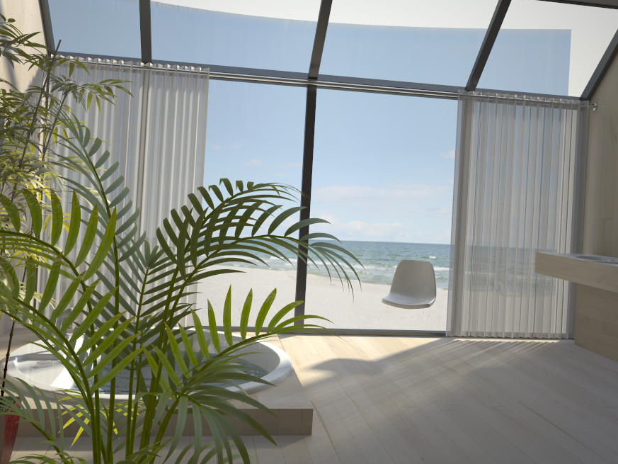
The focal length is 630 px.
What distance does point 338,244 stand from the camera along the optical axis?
51.2 feet

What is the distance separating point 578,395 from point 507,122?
7.74 ft

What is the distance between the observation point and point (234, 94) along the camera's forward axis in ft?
49.6

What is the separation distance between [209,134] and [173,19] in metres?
2.84

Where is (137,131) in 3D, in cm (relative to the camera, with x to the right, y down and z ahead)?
(-133, -78, 482)

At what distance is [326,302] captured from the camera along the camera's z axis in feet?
51.4

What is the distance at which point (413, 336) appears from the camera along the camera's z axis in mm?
5374

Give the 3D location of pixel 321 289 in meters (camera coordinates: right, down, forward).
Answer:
(0.30, 1.41, 15.65)

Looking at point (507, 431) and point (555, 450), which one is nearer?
point (555, 450)

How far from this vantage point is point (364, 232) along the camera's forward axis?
1559cm

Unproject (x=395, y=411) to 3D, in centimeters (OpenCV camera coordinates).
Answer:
(47, 96, 344)

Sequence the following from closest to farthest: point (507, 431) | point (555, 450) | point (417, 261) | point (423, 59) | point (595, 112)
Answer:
point (555, 450) → point (507, 431) → point (417, 261) → point (595, 112) → point (423, 59)

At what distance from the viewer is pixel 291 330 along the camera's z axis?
4.41 feet

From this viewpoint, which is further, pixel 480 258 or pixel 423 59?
pixel 423 59

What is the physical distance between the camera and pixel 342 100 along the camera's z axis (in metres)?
15.4

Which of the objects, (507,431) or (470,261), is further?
(470,261)

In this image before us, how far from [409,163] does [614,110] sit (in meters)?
10.3

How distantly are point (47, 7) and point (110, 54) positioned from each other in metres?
10.1

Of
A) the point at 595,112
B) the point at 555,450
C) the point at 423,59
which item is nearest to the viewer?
the point at 555,450

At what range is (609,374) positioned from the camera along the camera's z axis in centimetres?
447

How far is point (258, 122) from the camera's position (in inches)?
601

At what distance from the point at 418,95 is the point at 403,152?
10.3 metres

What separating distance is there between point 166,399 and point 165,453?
1738 mm
